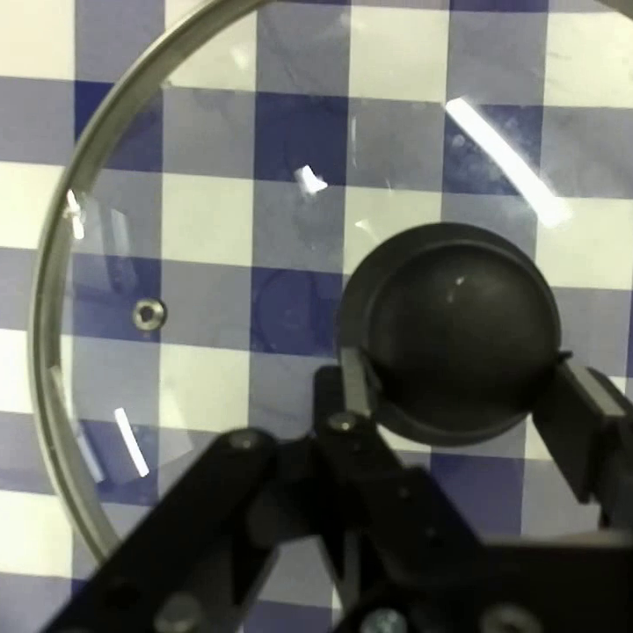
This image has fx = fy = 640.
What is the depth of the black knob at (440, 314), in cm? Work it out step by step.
Physical span ≈ 5.8 cm
Endpoints: (395, 234), (505, 431)
Span in the image = √((505 − 395)² + (431 − 234)²) = 226 px
Depth = focal length × physical span ÷ span in the image = 640 × 5.8 ÷ 226 = 16.4 cm
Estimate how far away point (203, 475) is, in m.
0.11
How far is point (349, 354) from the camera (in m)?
0.16
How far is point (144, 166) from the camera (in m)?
0.31
